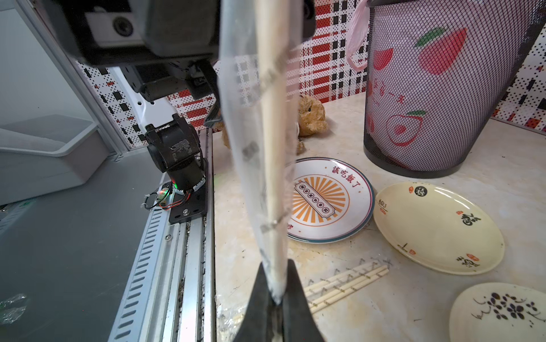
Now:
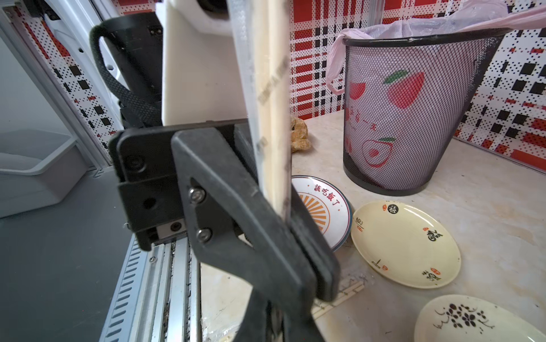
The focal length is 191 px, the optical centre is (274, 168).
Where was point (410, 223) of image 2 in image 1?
[441, 205]
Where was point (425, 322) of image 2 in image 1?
[462, 311]
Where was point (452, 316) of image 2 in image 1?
[494, 306]
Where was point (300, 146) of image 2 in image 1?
[317, 127]
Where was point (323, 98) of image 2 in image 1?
[341, 81]
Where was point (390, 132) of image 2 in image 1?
[420, 103]
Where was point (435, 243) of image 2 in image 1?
[472, 227]
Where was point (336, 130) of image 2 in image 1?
[355, 113]
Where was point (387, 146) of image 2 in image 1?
[416, 121]
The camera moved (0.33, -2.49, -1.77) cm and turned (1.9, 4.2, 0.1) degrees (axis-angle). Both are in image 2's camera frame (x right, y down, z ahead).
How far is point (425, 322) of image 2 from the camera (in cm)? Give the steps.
Same point in image 1: (462, 311)
Lens distortion: small, but non-square pixels can throw off triangulation
Depth by eye ≈ 23.2 cm
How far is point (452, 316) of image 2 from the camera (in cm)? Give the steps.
Same point in image 1: (494, 306)
Lens distortion: small, but non-square pixels can throw off triangulation
Depth by eye ≈ 23.7 cm
